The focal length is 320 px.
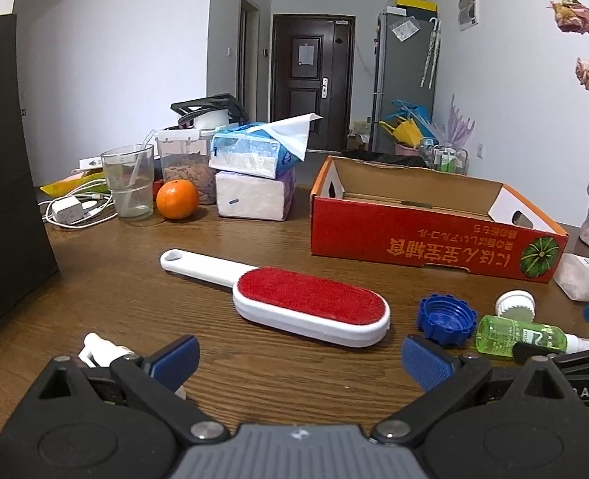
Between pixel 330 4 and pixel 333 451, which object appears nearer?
pixel 333 451

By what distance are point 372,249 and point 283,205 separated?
0.486ft

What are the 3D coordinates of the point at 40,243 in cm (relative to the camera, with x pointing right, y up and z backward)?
(-29.4, 0.1, -28.3)

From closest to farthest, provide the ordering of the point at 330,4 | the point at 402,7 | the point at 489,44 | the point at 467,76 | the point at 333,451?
1. the point at 333,451
2. the point at 489,44
3. the point at 467,76
4. the point at 402,7
5. the point at 330,4

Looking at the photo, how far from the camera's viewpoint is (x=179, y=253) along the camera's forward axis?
323 mm

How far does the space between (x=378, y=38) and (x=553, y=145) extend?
217.5 centimetres

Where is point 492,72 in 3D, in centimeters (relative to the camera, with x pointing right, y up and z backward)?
(111.7, 97.7, -137.9)

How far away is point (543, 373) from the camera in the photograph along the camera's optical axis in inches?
2.82

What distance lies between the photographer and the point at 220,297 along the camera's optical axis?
0.286 meters

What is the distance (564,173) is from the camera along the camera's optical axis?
2.761 feet

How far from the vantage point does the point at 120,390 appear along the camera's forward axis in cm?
8.0

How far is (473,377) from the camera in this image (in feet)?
0.250

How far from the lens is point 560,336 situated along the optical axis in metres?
0.191

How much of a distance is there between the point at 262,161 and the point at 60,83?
3.559 m

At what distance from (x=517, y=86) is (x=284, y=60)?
370.2cm

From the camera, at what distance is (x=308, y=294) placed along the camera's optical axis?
9.76 inches

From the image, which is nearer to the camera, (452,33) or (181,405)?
(181,405)

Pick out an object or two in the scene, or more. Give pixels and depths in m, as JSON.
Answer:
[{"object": "small white spray nozzle", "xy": [99, 350], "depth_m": 0.186}, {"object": "brown wooden bench", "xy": [133, 265], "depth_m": 0.331}]
